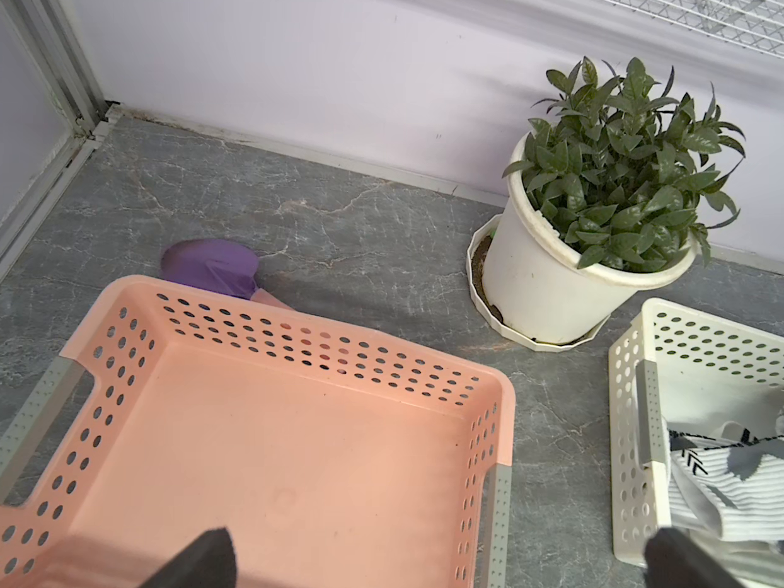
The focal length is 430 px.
(1) In an unaltered print of this photo, which half, left or right, should you tell a friend to check for the part of the plant pot seen at [554, 299]?
Solution: right
(2) If you cut the picture in two and binned the half with the part of the plant pot seen at [554, 299], which half, left or right, did you bin?
Solution: right
(3) If the pink basket seen at [272, 423] were dragged vertically to the bottom of the photo, would the bottom-left quarter contain it?
Solution: yes
